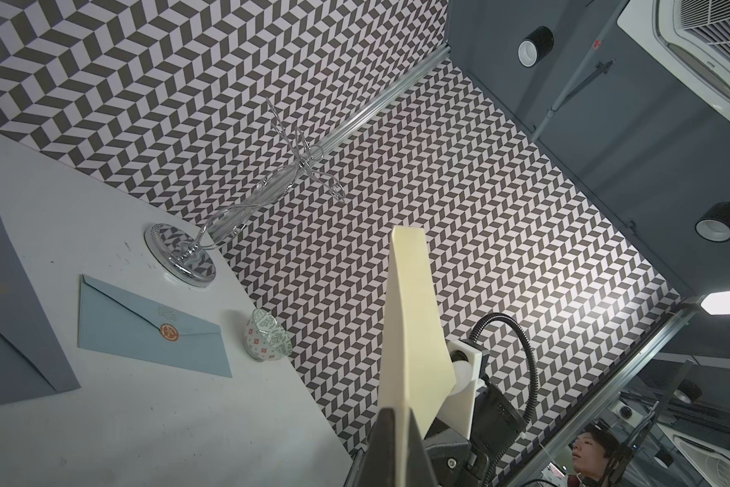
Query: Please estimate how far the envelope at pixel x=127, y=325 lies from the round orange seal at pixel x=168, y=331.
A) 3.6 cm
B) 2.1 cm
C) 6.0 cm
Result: C)
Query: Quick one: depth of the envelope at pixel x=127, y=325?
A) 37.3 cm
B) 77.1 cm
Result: A)
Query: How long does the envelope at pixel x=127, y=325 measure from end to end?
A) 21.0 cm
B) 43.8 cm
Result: A)
